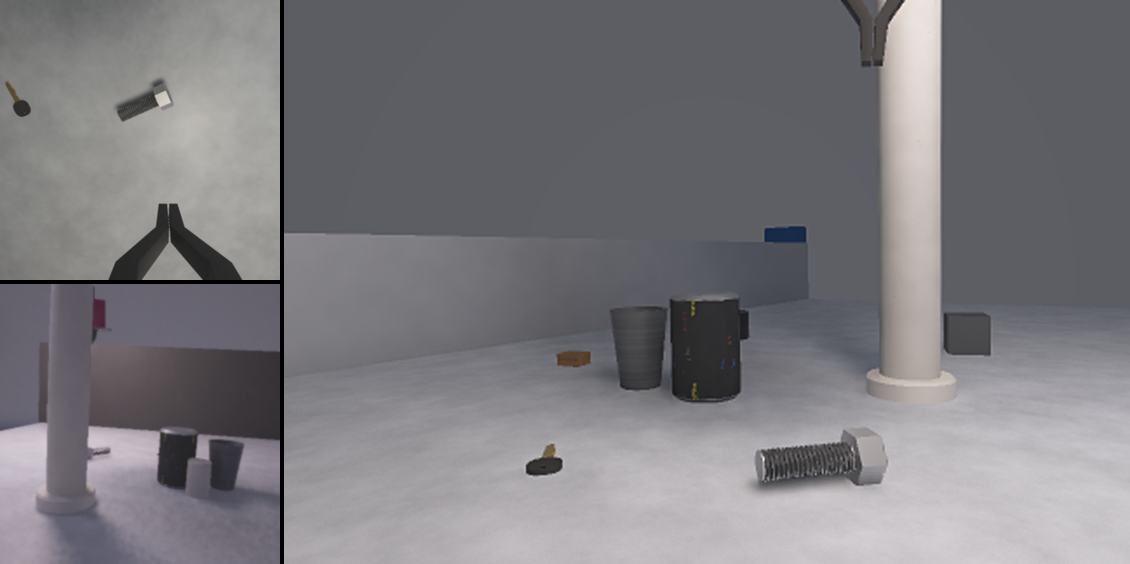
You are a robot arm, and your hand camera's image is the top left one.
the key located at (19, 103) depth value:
16.7 inches
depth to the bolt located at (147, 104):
15.2 inches
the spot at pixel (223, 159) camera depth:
16.8 inches
